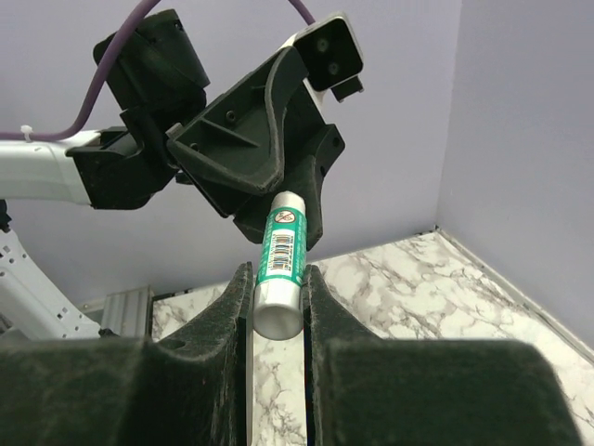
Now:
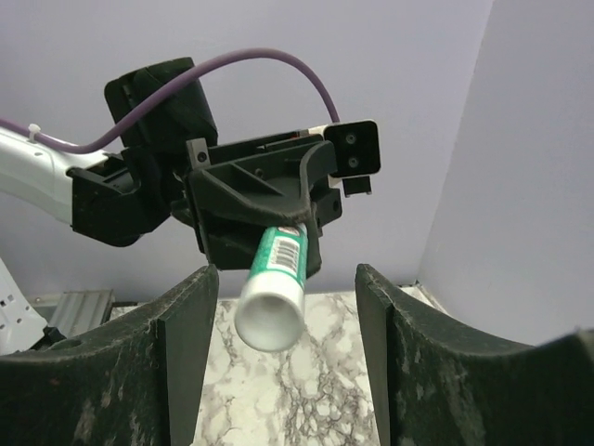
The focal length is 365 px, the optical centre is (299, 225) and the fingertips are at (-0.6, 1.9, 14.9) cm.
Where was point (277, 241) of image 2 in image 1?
[273, 238]
